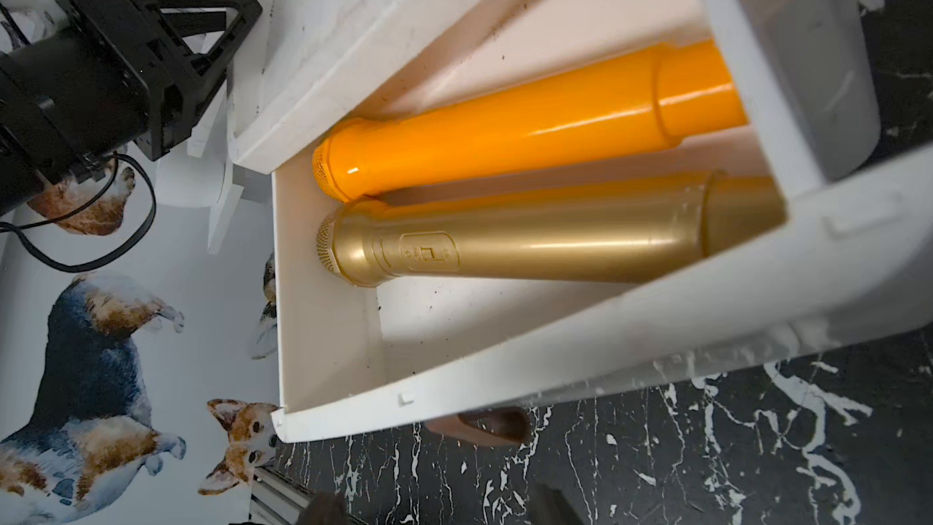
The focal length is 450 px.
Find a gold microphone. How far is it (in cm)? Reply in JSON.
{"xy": [631, 230], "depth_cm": 13.4}
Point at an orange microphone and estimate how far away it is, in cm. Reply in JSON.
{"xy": [622, 106], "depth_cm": 14.3}
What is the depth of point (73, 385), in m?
0.653
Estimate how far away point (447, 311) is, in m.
0.243
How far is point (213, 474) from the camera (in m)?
0.748
